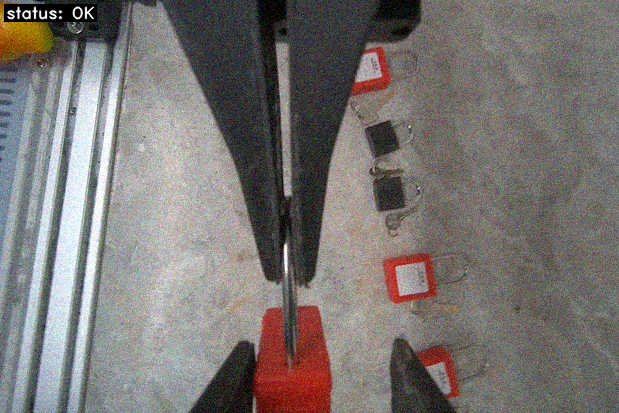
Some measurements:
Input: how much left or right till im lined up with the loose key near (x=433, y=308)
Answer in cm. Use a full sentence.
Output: The side-to-side move that centers the gripper on the loose key near (x=433, y=308) is 12.8 centimetres right.
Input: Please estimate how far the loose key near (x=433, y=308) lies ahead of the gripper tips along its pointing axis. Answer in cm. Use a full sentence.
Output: The gripper's remaining advance to be level with the loose key near (x=433, y=308) is 17.4 centimetres.
